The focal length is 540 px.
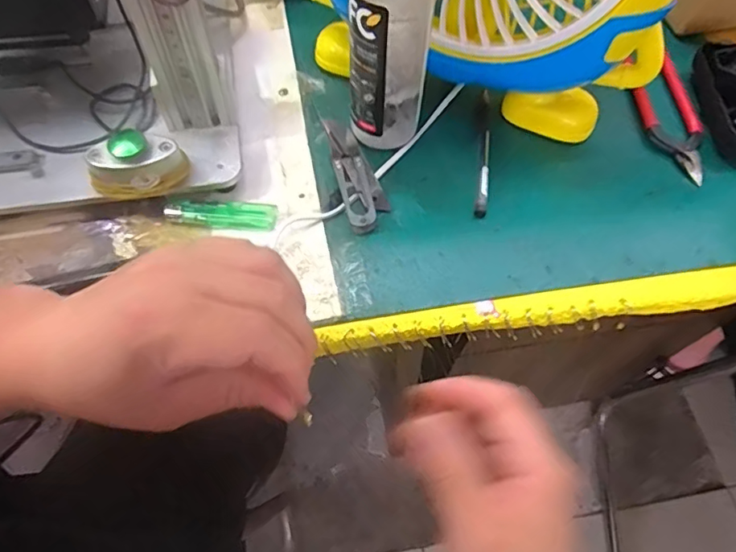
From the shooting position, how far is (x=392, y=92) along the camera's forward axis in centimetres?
36.5

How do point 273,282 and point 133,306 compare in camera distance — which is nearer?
point 133,306

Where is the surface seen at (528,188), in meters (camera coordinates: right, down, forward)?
(0.118, -0.064, 0.395)

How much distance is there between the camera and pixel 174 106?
0.373 m

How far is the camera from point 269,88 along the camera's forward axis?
44.0 cm

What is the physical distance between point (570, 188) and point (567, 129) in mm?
54

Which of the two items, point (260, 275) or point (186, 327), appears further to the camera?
point (260, 275)

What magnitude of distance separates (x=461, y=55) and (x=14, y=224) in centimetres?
33.1

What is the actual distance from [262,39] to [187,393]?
1.158 feet

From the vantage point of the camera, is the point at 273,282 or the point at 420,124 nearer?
the point at 273,282

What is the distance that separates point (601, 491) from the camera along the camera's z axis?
99.3cm

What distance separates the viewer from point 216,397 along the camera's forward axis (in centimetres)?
23.5

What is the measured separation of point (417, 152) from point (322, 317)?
161 mm

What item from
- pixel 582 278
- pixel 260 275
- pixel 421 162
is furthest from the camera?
pixel 421 162

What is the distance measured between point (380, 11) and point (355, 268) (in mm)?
153

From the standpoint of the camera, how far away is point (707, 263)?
364mm

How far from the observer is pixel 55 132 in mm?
389

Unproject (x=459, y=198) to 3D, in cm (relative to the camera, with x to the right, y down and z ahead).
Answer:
(6.6, -5.6, 38.7)

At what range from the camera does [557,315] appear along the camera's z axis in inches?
13.50

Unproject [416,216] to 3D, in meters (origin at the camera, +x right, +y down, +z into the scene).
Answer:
(0.034, -0.042, 0.382)

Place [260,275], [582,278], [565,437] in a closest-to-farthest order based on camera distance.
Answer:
[260,275]
[582,278]
[565,437]

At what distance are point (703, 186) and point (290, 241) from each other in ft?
1.018

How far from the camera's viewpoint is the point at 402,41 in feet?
1.092
